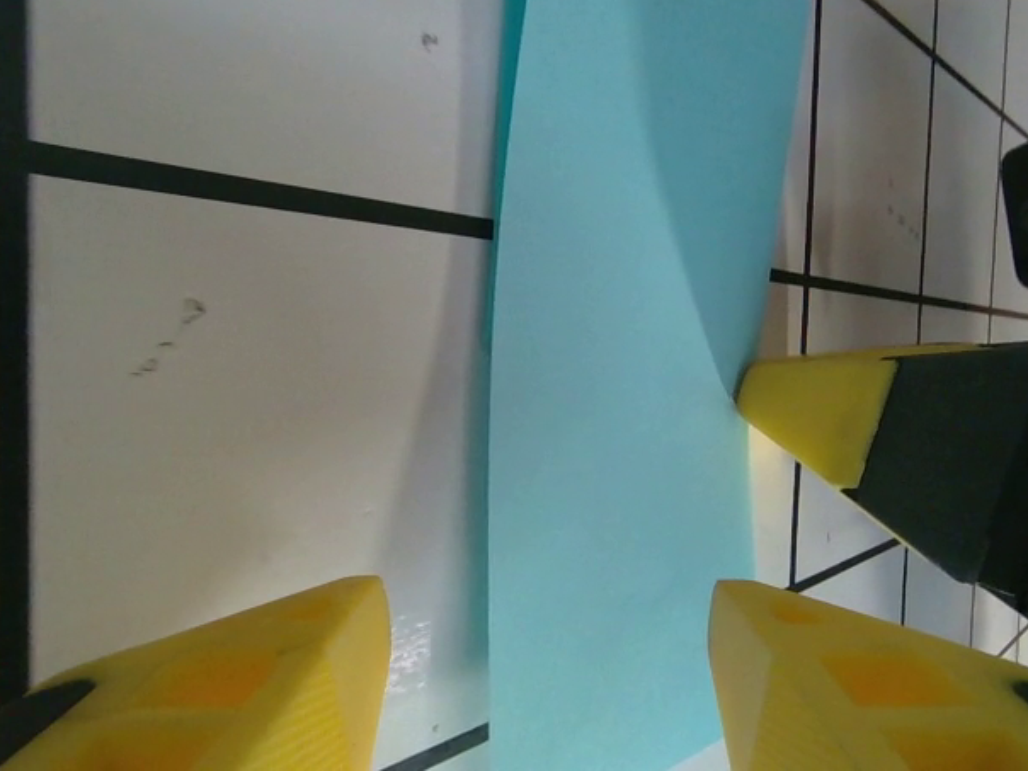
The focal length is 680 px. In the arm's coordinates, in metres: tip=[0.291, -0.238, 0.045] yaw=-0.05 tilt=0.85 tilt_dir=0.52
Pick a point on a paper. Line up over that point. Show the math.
Paper: pixel (659, 65)
Going straight down, the gripper lands at: (405, 551)
Gap right in the image ≈ 0.068 m
Gap up in the image ≈ 0.102 m
Image right, in the arm's axes = (cos(yaw), sin(yaw)) = (cos(-0.05), sin(-0.05)) = (0.999, -0.050)
Image up, in the arm's axes = (-sin(yaw), cos(yaw)) = (0.050, 0.999)
Move = gap right × image right + gap up × image up = 0.068 × (0.999, -0.050) + 0.102 × (0.050, 0.999) = (0.073, 0.098) m
Goal = tip + move = (0.291, -0.238) + (0.073, 0.098) = (0.364, -0.140) m
Distance to move = √(0.073² + 0.098²) = 0.122 m
Lined up already (within 0.02 m)? 0.122 ≥ 0.02, so no
